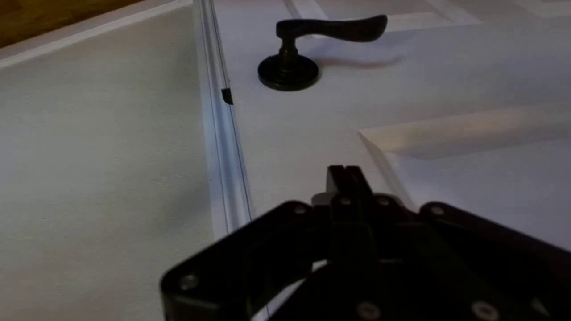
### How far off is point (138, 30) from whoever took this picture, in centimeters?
97.3 cm

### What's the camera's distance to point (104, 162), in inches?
24.2 in

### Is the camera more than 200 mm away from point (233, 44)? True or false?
True

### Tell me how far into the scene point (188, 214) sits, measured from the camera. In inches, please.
19.4 in

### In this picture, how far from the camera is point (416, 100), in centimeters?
32.3 cm

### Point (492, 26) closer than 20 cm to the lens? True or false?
False

